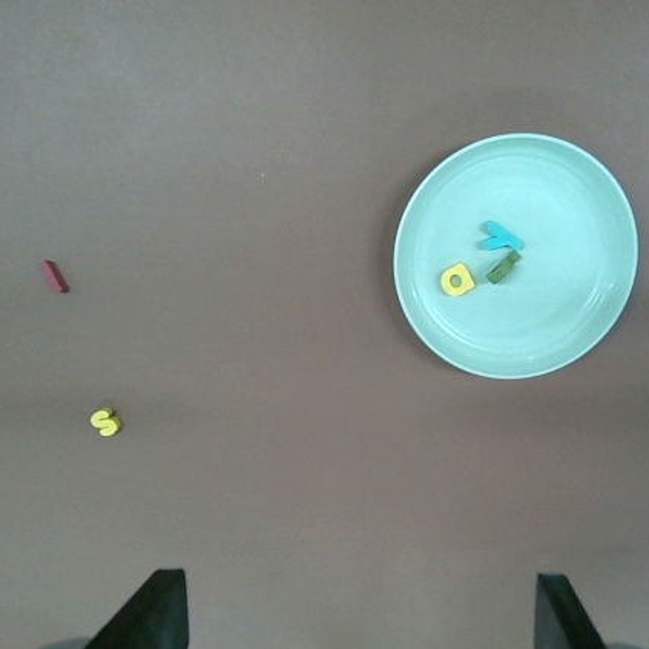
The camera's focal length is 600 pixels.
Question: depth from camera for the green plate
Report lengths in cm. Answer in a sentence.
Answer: The distance between the lens and the green plate is 51.6 centimeters.

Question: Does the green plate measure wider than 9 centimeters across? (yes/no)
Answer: yes

